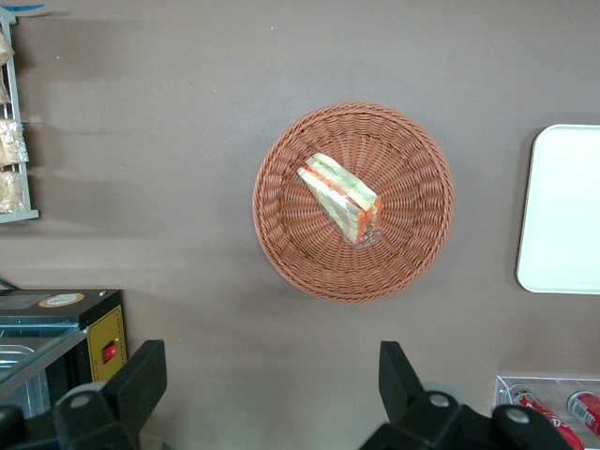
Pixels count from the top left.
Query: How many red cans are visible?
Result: There are two red cans visible.
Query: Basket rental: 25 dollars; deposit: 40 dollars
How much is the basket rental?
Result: The basket rental is 25 dollars.
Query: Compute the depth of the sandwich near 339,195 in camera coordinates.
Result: Looking through the camera, the sandwich near 339,195 is about 48.3 cm away.
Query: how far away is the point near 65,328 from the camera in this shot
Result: The depth of the point near 65,328 is 50.6 cm.
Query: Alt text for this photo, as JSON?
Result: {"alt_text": "Overhead view of a wrapped sandwich in a wicker basket on a grey surface, with robot gripper fingers at the bottom edge"}
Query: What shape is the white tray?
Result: Rectangular with rounded corners
